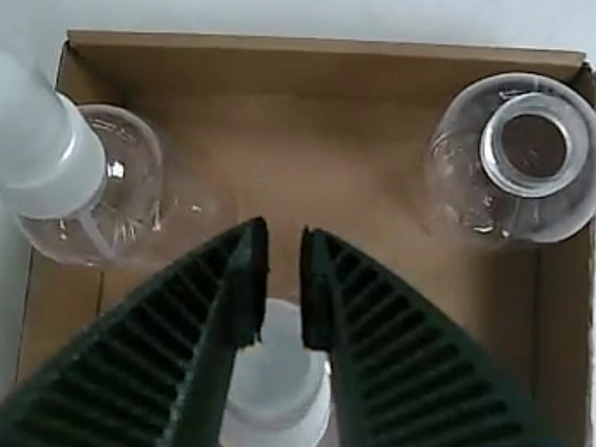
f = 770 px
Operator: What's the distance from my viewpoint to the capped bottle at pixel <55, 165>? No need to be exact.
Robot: 15 centimeters
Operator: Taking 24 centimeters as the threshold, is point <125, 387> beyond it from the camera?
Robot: Nope
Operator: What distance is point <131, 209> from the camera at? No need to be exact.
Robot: 19 centimeters
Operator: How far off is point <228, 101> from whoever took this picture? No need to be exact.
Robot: 30 centimeters
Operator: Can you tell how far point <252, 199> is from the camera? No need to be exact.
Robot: 29 centimeters
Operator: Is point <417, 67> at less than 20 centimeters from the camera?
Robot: Nope
